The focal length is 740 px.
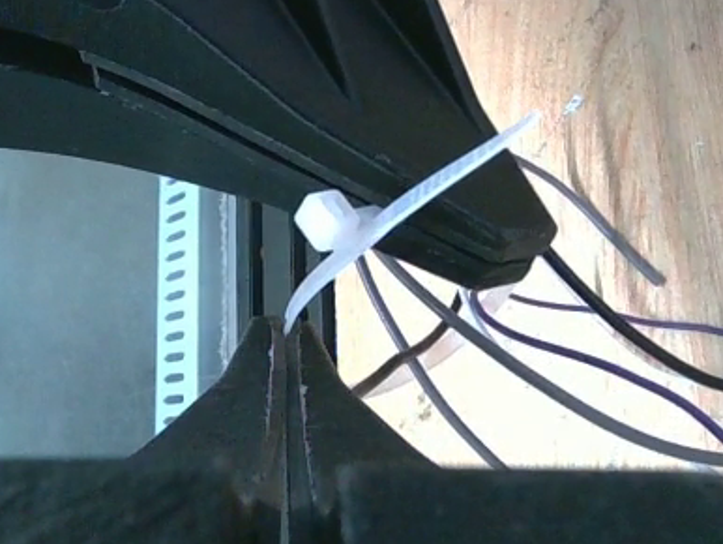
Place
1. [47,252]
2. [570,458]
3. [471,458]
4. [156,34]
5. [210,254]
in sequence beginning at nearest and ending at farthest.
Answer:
[156,34], [570,458], [471,458], [210,254], [47,252]

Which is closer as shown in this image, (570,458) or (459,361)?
(570,458)

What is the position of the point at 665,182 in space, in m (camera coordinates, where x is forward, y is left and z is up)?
(0.227, -0.091, 0.027)

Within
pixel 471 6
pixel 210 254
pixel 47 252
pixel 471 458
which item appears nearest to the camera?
pixel 471 458

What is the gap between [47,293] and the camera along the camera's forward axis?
20.13 inches

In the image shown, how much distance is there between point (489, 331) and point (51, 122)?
0.569 ft

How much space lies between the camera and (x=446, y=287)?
275mm

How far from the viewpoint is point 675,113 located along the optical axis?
228mm

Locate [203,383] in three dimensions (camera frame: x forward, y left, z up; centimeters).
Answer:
(36.6, 8.0, -5.6)

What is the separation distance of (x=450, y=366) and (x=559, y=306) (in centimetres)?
4.7

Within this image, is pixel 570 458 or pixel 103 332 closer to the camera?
pixel 570 458

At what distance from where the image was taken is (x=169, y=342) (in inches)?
15.47

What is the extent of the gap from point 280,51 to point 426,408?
0.593 feet

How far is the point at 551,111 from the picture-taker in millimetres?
256

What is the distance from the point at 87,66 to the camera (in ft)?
0.40

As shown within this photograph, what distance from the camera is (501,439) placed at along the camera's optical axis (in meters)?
0.25

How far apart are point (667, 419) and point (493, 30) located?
5.91 inches

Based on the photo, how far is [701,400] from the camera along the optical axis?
213mm

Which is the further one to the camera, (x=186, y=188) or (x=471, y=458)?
(x=186, y=188)

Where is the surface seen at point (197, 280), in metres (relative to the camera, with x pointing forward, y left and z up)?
(0.382, 0.086, -0.004)

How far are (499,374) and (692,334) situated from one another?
0.07 m

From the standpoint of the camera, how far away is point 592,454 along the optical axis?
0.758 feet

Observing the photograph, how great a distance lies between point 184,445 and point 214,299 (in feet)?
0.96
